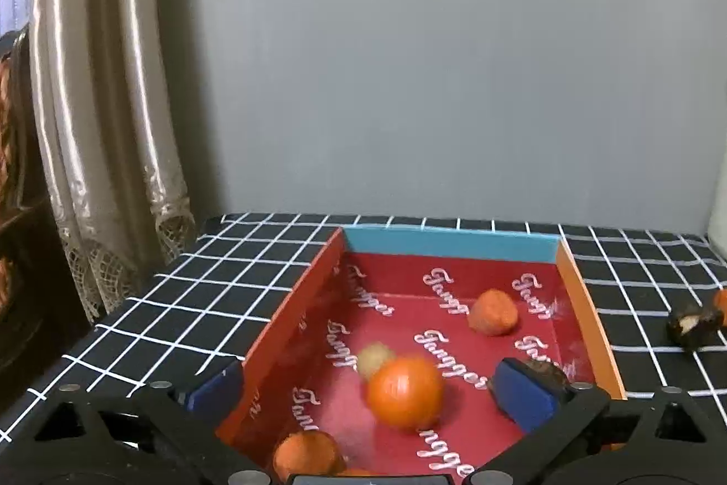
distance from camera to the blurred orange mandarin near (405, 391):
18.8 cm
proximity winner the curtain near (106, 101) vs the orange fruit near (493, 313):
the orange fruit
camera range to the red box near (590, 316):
19.5 cm
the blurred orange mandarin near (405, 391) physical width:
4.0 cm
